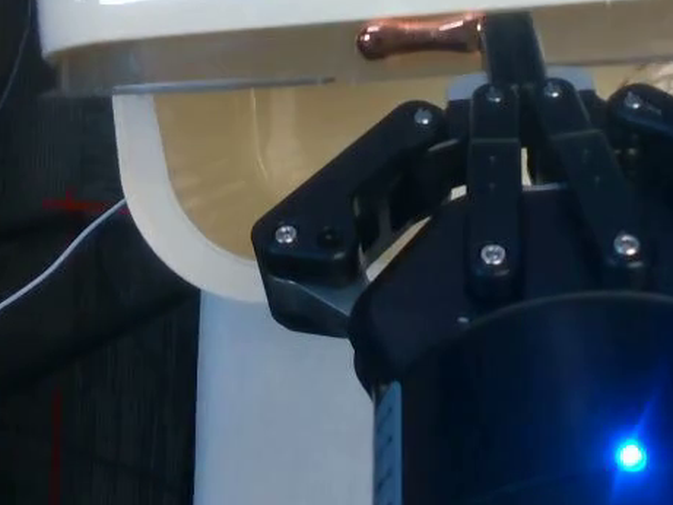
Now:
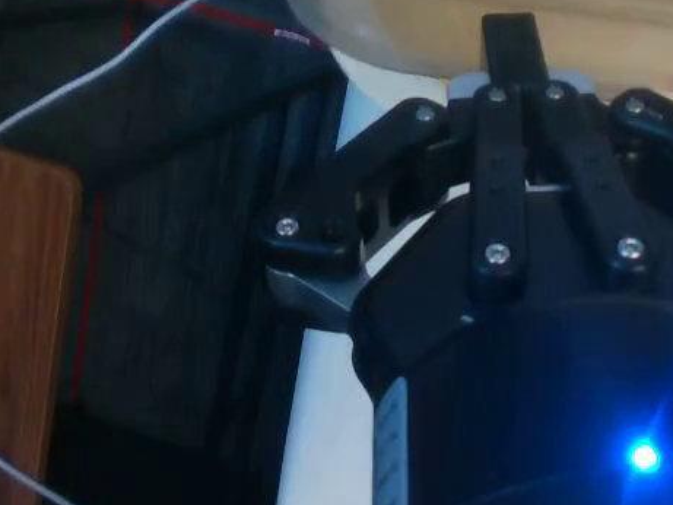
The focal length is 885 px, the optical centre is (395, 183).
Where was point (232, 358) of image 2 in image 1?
out of view
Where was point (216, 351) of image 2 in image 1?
out of view
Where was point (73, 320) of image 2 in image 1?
out of view
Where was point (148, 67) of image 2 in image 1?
[90, 274]
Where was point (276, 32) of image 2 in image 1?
hidden
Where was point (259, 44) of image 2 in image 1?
hidden
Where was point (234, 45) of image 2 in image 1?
hidden
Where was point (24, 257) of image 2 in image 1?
out of view
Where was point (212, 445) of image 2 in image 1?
out of view
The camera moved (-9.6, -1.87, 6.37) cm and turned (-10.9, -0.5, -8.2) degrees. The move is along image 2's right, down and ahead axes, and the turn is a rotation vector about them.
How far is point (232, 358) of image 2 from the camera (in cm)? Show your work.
In image 1: out of view, so can't triangulate
Estimated depth ≈ 151.0 cm
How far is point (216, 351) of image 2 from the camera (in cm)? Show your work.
In image 1: out of view, so can't triangulate
Estimated depth ≈ 153.5 cm
